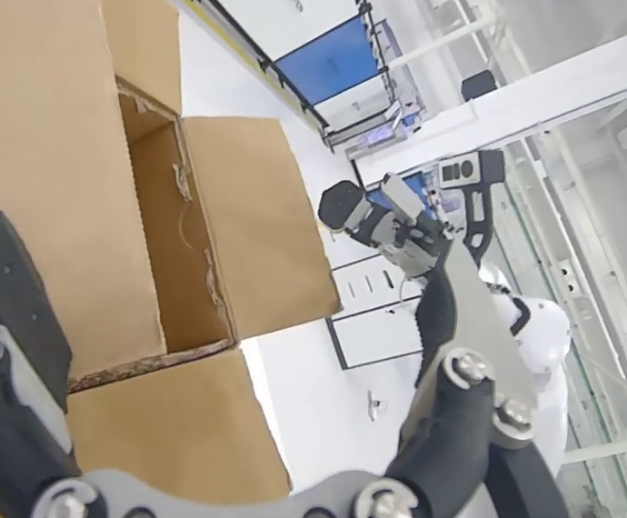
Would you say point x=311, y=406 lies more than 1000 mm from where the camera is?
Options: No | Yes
Yes
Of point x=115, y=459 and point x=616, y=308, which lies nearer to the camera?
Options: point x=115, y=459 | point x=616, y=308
point x=115, y=459
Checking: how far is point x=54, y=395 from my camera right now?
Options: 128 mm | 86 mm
86 mm
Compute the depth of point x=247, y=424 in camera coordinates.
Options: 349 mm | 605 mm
349 mm
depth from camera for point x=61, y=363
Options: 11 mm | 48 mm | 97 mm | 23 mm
97 mm
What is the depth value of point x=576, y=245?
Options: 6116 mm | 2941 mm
6116 mm
